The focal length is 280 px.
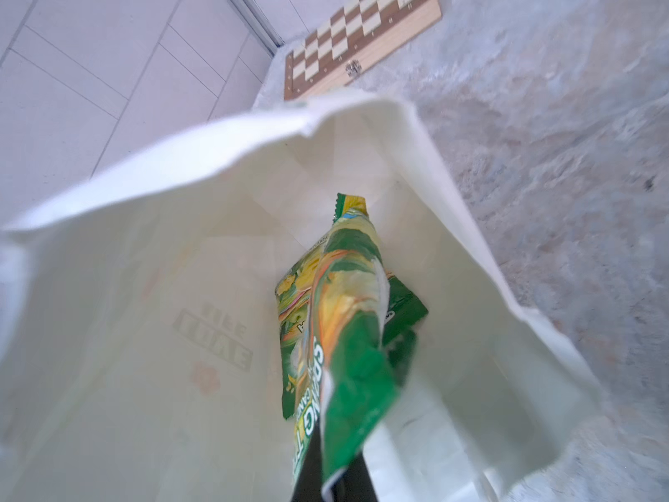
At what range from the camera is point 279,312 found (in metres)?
0.307

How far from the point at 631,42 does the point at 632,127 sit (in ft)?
0.251

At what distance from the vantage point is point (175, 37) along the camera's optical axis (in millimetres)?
535

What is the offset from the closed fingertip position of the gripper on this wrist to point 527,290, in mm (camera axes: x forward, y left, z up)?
(128, -152, 27)

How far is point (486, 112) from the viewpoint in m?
0.293

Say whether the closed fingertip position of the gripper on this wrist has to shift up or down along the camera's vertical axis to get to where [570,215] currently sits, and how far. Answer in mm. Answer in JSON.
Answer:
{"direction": "up", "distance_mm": 81}

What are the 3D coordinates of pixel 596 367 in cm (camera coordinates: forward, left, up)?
(18.2, -17.3, -7.2)

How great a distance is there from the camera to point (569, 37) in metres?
0.274

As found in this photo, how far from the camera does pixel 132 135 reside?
1.674 feet

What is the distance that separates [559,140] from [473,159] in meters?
0.065

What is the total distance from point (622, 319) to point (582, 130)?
0.145 meters

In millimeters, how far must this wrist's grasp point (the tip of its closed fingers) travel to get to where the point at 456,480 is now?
173

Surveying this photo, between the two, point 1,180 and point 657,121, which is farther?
point 1,180

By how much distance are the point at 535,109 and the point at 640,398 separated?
0.743 ft

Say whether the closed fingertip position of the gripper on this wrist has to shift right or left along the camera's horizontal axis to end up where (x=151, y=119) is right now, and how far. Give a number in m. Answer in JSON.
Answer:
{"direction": "left", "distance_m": 0.332}

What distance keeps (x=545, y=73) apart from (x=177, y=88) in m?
0.580

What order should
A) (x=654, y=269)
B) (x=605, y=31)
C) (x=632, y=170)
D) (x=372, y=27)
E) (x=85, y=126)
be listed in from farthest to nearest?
(x=85, y=126)
(x=372, y=27)
(x=605, y=31)
(x=632, y=170)
(x=654, y=269)

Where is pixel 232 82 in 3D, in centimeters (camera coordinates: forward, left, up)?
(62.1, 21.8, 33.3)

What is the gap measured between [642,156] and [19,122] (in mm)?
711

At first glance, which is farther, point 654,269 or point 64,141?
point 64,141

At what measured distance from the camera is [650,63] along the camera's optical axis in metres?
0.230

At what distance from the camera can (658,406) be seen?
0.530 ft

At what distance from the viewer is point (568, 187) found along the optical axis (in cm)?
22.9

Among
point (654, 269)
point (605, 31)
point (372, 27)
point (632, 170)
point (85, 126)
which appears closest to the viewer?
point (654, 269)

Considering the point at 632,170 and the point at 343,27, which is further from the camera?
the point at 343,27

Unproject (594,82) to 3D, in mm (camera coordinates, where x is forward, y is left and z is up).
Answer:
(247, -218, 131)

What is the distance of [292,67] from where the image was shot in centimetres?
49.1
